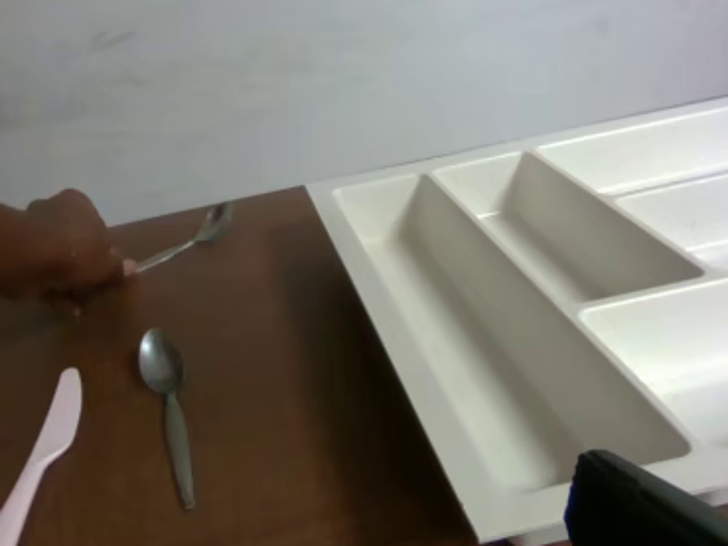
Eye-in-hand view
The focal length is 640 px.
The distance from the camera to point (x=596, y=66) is 0.667 meters.
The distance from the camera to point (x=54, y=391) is 0.384 meters.
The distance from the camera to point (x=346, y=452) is 0.328 meters.
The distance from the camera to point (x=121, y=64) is 0.536 meters.
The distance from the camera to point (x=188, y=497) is 0.307 meters.
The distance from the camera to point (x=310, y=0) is 0.559 meters.
